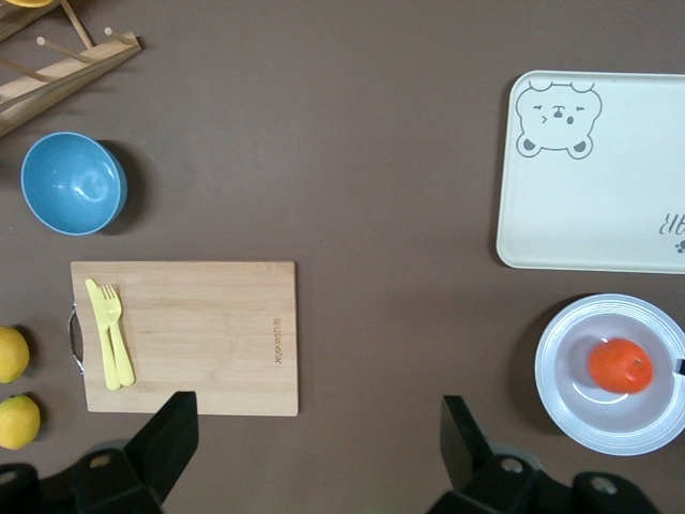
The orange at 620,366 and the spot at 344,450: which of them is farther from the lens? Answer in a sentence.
Of the orange at 620,366 and the spot at 344,450, the more distant from the viewpoint is the spot at 344,450.
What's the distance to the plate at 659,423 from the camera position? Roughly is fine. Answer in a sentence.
In camera coordinates, the plate at 659,423 has a depth of 24 inches.
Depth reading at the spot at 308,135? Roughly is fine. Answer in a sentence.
The image puts the spot at 308,135 at a depth of 23 inches.
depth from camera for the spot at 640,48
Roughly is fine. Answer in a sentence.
From the lens, the spot at 640,48 is about 21 inches away.
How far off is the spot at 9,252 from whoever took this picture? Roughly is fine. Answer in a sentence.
The range from the camera to the spot at 9,252 is 24 inches.
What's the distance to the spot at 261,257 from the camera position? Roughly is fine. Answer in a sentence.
The depth at the spot at 261,257 is 24 inches.
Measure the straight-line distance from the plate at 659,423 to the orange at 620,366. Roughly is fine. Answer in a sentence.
Between the plate at 659,423 and the orange at 620,366, the distance is 6 inches.
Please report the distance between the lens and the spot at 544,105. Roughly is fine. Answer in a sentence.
The spot at 544,105 has a depth from the camera of 22 inches.
